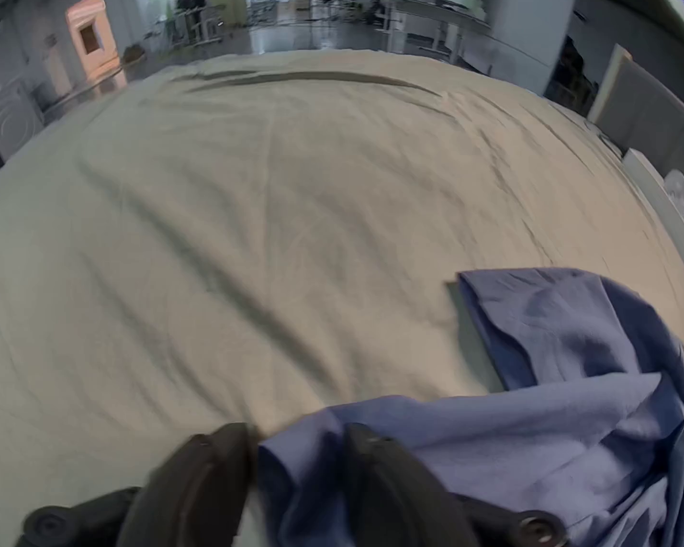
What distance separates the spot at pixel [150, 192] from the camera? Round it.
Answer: Maybe 7 inches.
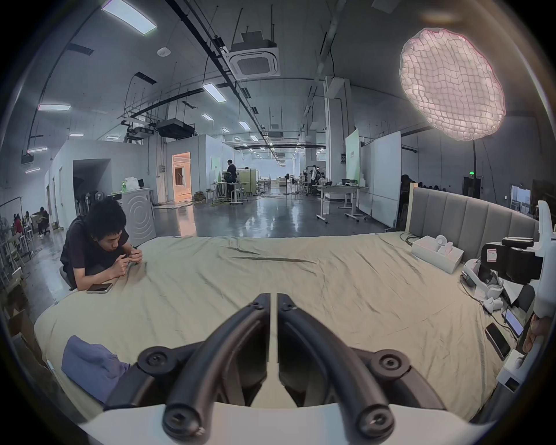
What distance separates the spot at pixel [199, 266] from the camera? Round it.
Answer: Maybe 26 inches.
